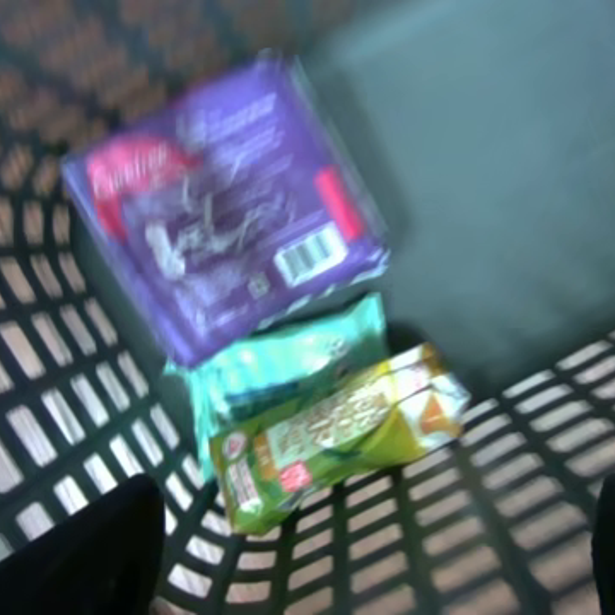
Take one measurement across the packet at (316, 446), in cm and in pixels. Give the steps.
Physical size: about 13.5 cm
Edges: (223, 492), (455, 380)
Size in the image = sqrt((455 - 223)^2 + (492 - 380)^2) = 258 px
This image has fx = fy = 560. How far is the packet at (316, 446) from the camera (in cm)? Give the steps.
Distance = focal length * physical size / size in the image = 560 * 13.5 / 258 = 29.3 cm
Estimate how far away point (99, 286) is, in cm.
32.9
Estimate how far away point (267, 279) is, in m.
0.283
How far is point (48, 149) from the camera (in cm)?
27.1
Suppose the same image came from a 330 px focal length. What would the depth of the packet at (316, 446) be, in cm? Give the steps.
Distance = focal length * physical size / size in the image = 330 * 13.5 / 258 = 17.3 cm
